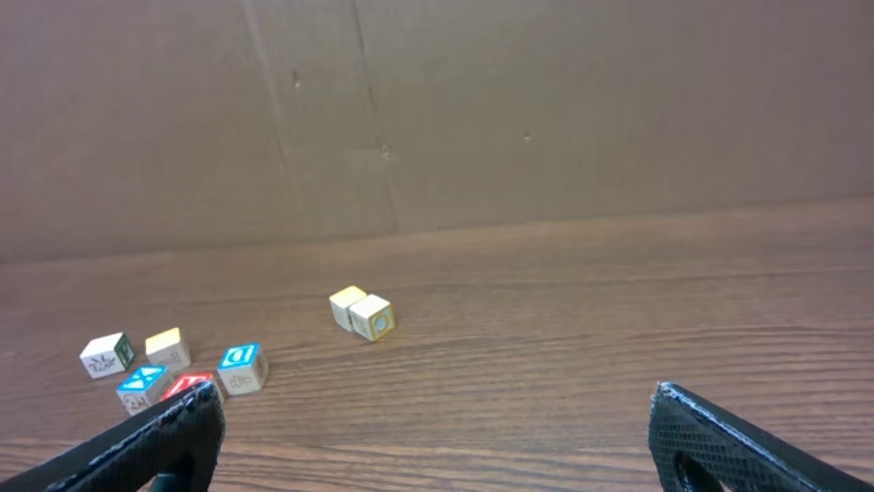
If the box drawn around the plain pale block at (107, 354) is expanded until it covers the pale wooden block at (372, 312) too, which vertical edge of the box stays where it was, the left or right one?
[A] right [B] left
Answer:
B
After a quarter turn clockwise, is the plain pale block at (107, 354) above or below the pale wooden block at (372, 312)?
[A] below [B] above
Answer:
B
